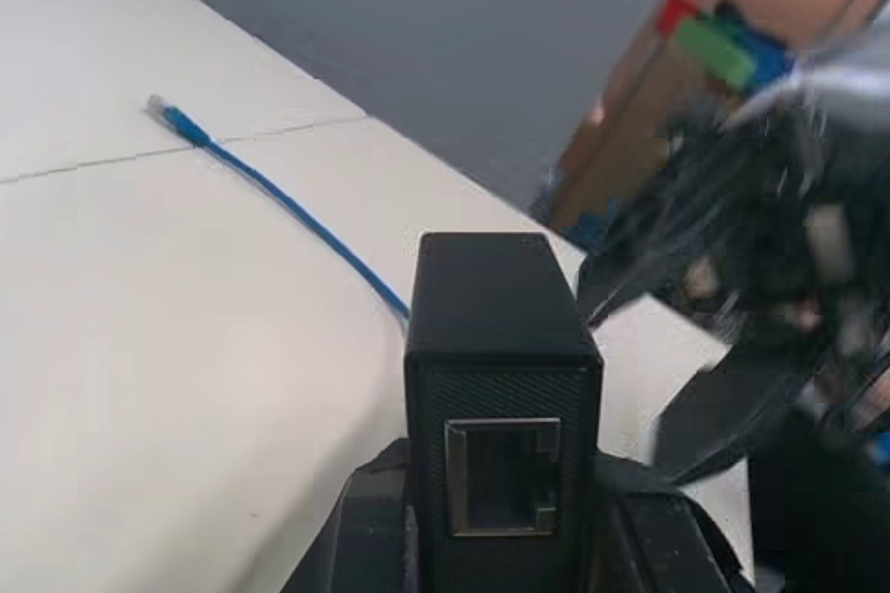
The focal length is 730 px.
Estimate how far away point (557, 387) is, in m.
0.074
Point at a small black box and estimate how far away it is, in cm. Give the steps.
Pixel: (502, 356)
Opposite edges: (413, 491), (590, 491)
Size in pixels = 590 - 413 = 177 px
Physical size ≈ 1.9 cm
Distance = focal length * physical size / size in pixels = 730 * 1.9 / 177 = 7.8 cm
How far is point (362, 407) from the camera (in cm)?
30.2
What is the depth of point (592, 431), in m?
0.076
